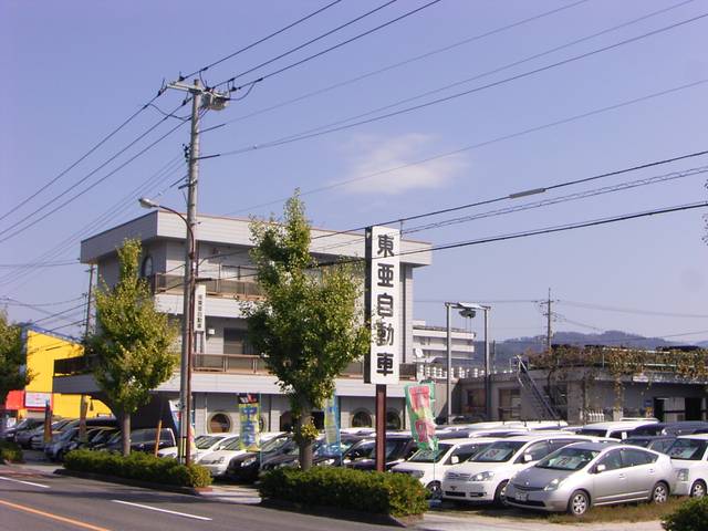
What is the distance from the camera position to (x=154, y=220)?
4200 cm

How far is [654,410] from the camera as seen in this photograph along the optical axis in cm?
4312

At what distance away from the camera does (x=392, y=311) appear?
23.5 meters

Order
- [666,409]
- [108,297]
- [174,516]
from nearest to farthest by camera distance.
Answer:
[174,516] < [108,297] < [666,409]

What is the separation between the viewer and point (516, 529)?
1780cm

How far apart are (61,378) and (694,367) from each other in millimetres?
31177

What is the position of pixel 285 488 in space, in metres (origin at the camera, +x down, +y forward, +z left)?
(5.35, 21.84, 1.63)

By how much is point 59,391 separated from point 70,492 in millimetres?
24420

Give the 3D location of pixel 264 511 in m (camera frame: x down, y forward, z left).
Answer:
(5.62, 20.78, 2.03)

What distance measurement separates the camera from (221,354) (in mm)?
41688

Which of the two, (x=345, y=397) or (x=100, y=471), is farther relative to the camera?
(x=345, y=397)

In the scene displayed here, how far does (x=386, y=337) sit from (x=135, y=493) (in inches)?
321

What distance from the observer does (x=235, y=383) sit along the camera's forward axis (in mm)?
41062

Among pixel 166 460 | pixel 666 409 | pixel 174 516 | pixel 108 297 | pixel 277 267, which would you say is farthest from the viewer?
pixel 666 409

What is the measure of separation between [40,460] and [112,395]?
11.5 metres

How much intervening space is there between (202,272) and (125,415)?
475 inches

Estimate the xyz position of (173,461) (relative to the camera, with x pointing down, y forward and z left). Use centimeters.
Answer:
(595, 2759, 548)

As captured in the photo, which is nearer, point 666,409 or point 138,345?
point 138,345

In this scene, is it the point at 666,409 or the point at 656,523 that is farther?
the point at 666,409

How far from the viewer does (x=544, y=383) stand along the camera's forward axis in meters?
44.8

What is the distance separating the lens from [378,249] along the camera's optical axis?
23344 millimetres

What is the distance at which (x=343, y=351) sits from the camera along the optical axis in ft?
74.2

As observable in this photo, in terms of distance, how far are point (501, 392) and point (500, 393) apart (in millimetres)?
105
